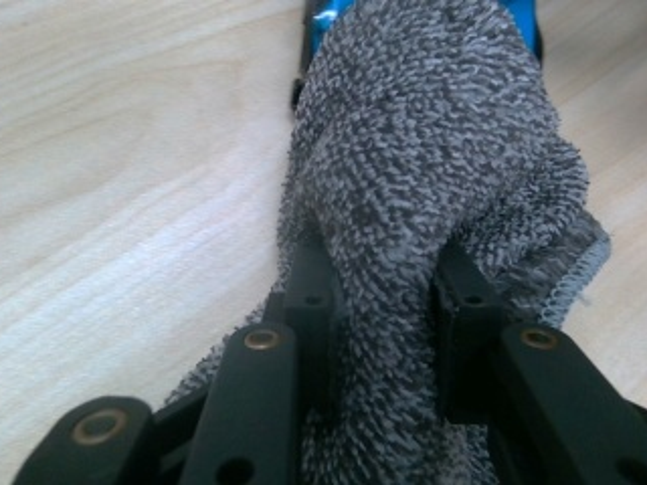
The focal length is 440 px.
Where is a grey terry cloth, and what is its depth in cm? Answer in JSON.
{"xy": [433, 160], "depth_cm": 7.5}
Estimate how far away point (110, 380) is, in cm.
10.7
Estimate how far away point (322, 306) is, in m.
0.069
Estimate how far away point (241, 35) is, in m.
0.134
